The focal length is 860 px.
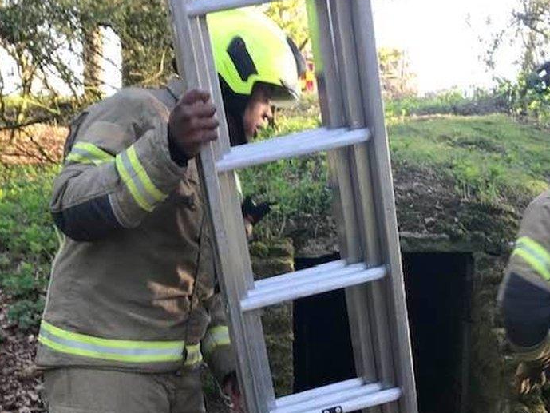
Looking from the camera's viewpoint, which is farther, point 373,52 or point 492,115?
point 492,115

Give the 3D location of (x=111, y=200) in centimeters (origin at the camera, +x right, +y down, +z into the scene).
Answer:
(-42, -2, 221)

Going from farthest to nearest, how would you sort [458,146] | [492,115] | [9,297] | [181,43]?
1. [492,115]
2. [458,146]
3. [9,297]
4. [181,43]

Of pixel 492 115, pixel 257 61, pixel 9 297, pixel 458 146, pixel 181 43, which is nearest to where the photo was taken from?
pixel 181 43

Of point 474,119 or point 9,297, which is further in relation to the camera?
point 474,119

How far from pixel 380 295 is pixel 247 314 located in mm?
392

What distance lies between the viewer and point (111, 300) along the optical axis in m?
2.52

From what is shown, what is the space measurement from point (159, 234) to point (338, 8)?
87 centimetres

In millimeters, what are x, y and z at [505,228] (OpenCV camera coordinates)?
(1329, 129, 5044)

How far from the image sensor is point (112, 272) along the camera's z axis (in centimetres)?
251

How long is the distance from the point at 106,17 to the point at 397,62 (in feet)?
17.7

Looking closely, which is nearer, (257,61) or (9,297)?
(257,61)

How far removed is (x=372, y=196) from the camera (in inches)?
91.8

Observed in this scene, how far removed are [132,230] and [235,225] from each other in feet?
1.19

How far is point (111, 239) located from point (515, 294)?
1.29 meters

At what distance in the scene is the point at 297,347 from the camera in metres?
6.11

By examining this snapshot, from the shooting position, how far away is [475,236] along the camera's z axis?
16.4 feet

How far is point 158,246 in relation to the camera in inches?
102

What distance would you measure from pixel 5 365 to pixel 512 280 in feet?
9.69

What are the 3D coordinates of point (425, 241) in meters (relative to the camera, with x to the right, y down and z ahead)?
(0.86, 0.20, 4.98)

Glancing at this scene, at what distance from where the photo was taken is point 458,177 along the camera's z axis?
5.56 m

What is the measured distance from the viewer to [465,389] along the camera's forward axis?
17.4ft

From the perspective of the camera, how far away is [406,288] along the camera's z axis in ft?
19.4
